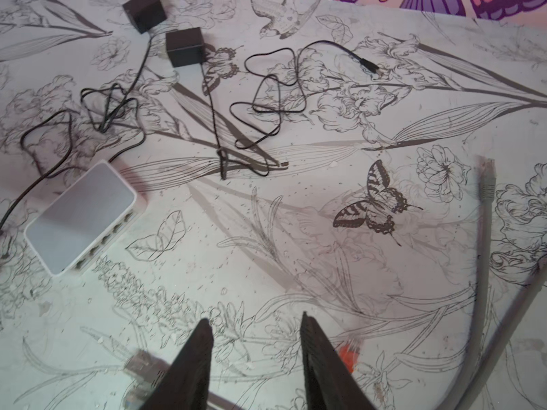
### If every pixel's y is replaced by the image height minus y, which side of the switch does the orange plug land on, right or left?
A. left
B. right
B

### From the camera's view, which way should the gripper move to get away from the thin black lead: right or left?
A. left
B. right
B

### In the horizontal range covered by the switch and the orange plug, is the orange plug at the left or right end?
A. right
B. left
A

